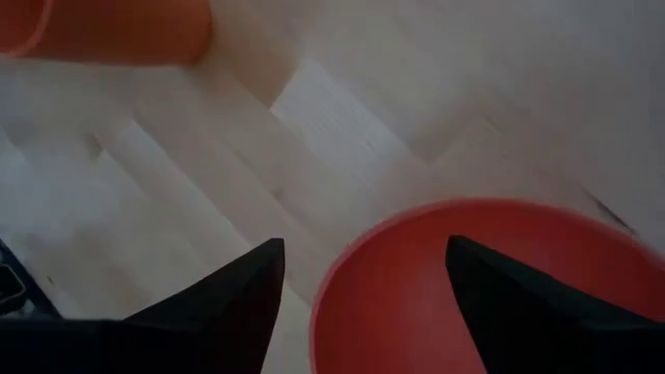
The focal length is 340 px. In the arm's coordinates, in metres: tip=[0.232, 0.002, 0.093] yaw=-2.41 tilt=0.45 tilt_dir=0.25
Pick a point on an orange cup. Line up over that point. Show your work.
Orange cup: pixel (107, 31)
Where the gripper would land: (399, 214)
Error right in the picture ≈ -0.138 m
Error up in the picture ≈ 0.085 m
Picture right, in the arm's axes = (cos(yaw), sin(yaw)) = (cos(-2.41), sin(-2.41)) = (-0.744, -0.668)
Picture up, in the arm's axes = (-sin(yaw), cos(yaw)) = (0.668, -0.744)
Move = error right × picture right + error up × picture up = -0.138 × (-0.744, -0.668) + 0.085 × (0.668, -0.744) = (0.159, 0.029) m
Goal = tip + move = (0.232, 0.002) + (0.159, 0.029) = (0.391, 0.031) m
Length of the move = √(0.159² + 0.029²) = 0.162 m
Already lined up (within 0.02 m)? 0.162 ≥ 0.02, so no
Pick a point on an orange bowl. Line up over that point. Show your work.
Orange bowl: pixel (387, 326)
Where the gripper would land: (399, 214)
Error right in the picture ≈ -0.012 m
Error up in the picture ≈ -0.074 m
Picture right, in the arm's axes = (cos(yaw), sin(yaw)) = (cos(-2.41), sin(-2.41)) = (-0.744, -0.668)
Picture up, in the arm's axes = (-sin(yaw), cos(yaw)) = (0.668, -0.744)
Move = error right × picture right + error up × picture up = -0.012 × (-0.744, -0.668) + (-0.074) × (0.668, -0.744) = (-0.041, 0.063) m
Goal = tip + move = (0.232, 0.002) + (-0.041, 0.063) = (0.191, 0.065) m
Length of the move = √((-0.041)² + 0.063²) = 0.075 m
Already lined up (within 0.02 m)? 0.075 ≥ 0.02, so no
